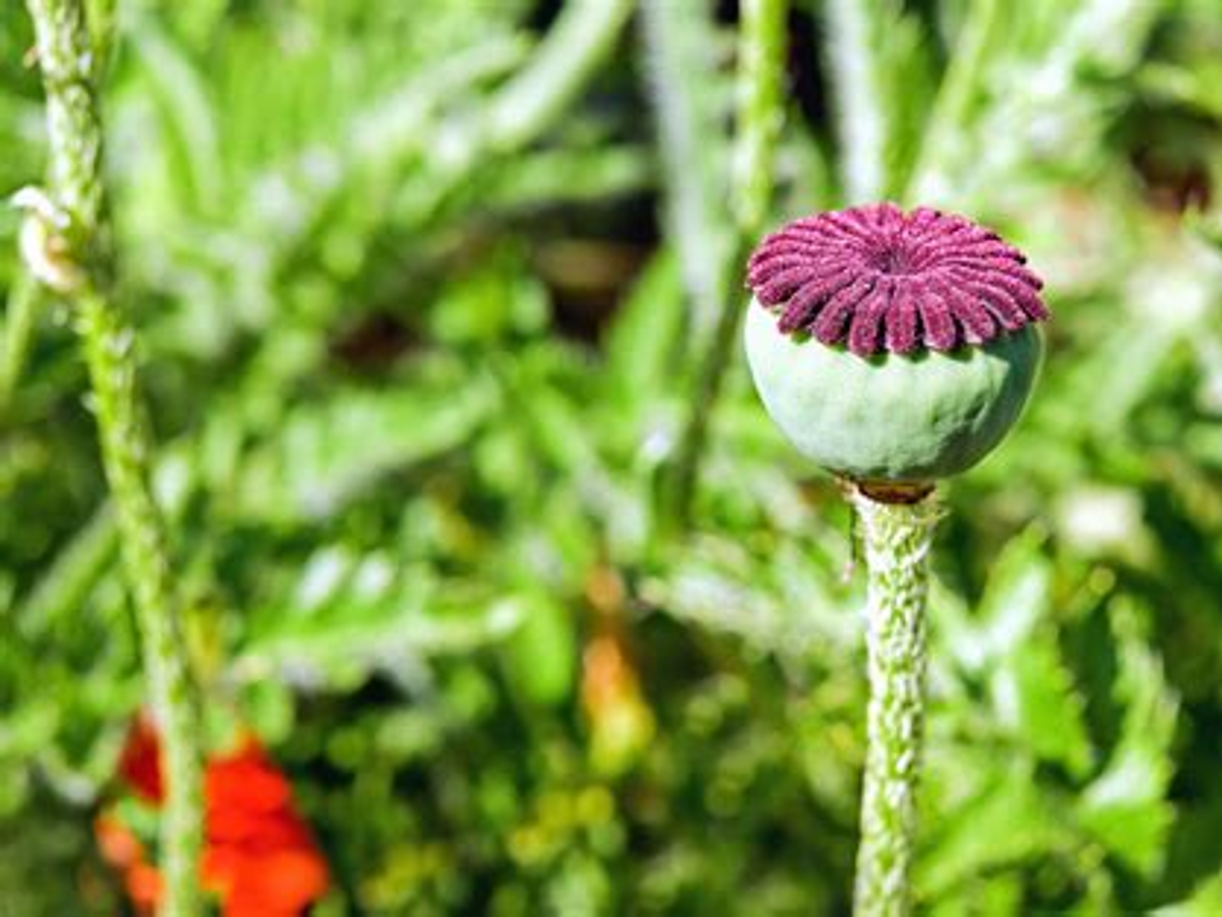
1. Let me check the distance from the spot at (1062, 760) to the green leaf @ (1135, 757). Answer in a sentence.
Going straight from the spot at (1062, 760) to the green leaf @ (1135, 757) covers 9 millimeters.
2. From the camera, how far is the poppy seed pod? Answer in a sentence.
The camera sees the poppy seed pod at a depth of 306 millimeters.
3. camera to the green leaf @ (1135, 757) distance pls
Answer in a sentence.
From the viewpoint of this photo, the green leaf @ (1135, 757) is 411 millimeters away.
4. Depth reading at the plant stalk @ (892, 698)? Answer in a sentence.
The distance between the lens and the plant stalk @ (892, 698) is 334 millimeters.
